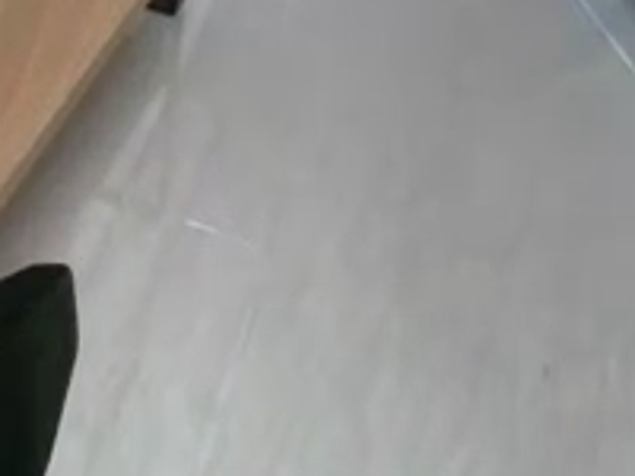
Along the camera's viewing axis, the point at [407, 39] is 49.6 centimetres out.
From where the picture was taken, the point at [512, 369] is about 40.9 centimetres away.
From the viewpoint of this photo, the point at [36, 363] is 9.8 centimetres away.
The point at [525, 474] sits 38.8 centimetres from the camera.
